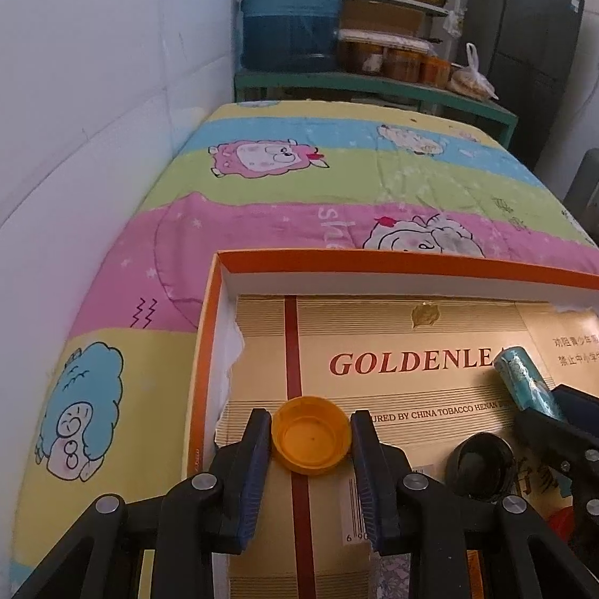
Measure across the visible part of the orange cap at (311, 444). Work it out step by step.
Real size ≈ 3.1 cm
Edge pixels: (311, 395), (311, 476)
Size in pixels = 476 - 395 = 81 px
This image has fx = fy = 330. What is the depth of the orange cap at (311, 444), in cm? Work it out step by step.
Distance = focal length · real size / size in pixels = 330 · 3.1 / 81 = 12.6 cm
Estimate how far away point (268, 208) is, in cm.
23.5
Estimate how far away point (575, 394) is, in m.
0.122
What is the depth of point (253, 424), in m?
0.105
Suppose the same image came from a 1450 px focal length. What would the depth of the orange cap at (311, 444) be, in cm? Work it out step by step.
Distance = focal length · real size / size in pixels = 1450 · 3.1 / 81 = 55.5 cm
